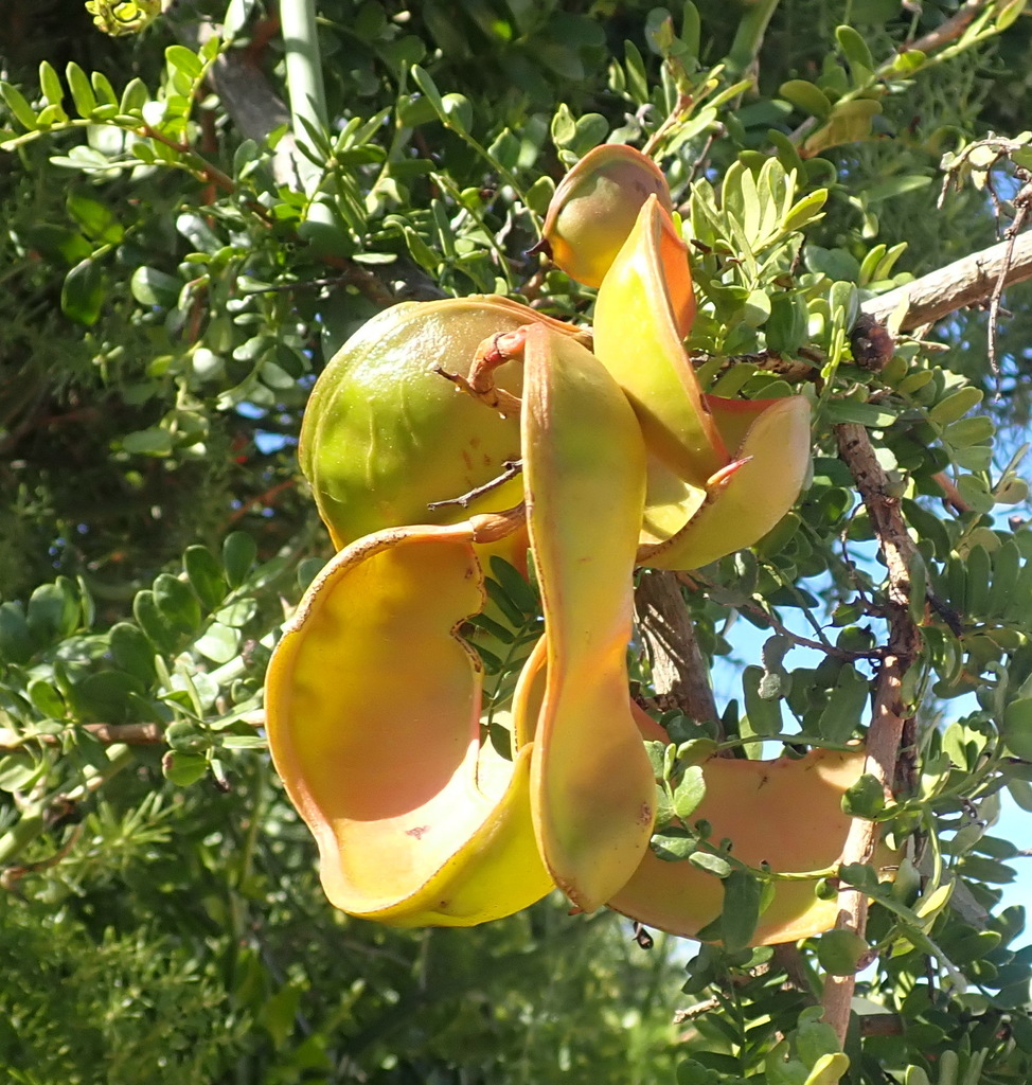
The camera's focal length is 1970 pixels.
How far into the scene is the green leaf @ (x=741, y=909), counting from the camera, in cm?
35.6 cm
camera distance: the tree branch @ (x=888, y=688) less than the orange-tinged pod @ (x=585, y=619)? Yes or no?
no
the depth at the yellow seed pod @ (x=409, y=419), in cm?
35.4 cm
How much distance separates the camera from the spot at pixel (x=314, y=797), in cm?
34.7 cm
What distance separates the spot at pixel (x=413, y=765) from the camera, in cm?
35.1 cm
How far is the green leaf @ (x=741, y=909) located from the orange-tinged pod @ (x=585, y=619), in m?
0.076 m
